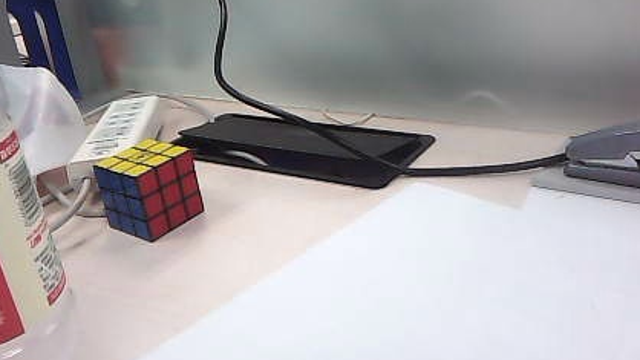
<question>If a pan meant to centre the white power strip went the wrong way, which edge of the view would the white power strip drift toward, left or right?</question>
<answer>left</answer>
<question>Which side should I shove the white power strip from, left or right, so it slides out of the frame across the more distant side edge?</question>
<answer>left</answer>
